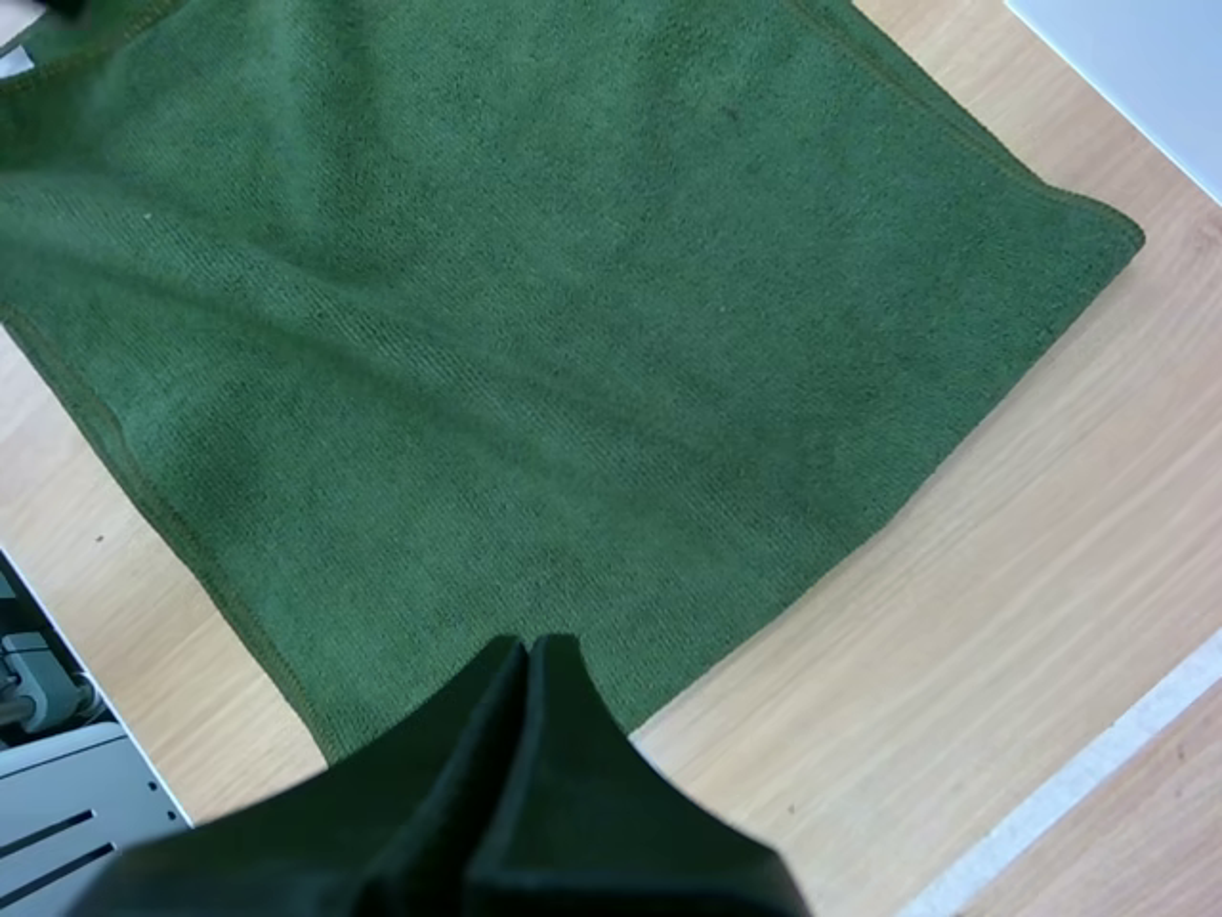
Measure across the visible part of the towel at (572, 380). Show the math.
Actual size ~ 38.2 cm
Edges: (44, 380), (1018, 380)
Size in the image = 1018 - 44 = 974 px
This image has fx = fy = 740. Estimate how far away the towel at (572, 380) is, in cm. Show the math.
Depth = focal length * actual size / size in the image = 740 * 38.2 / 974 = 29.0 cm
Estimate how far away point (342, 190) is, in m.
0.299
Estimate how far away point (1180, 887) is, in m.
0.250
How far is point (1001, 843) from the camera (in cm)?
25.5
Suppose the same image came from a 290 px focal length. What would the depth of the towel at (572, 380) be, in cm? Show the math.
Depth = focal length * actual size / size in the image = 290 * 38.2 / 974 = 11.4 cm
